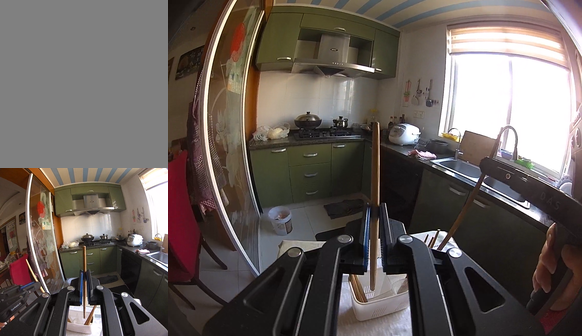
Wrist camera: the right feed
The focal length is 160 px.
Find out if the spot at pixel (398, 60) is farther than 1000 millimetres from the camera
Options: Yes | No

Yes

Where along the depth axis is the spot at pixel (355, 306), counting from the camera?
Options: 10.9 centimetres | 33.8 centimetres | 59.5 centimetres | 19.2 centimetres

19.2 centimetres

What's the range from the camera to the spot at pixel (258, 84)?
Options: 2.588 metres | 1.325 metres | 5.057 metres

1.325 metres

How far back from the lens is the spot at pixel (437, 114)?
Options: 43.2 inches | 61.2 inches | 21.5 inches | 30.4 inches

61.2 inches

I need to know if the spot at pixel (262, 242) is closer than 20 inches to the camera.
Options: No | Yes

No

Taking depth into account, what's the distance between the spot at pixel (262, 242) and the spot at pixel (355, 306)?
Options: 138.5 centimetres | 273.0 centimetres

138.5 centimetres

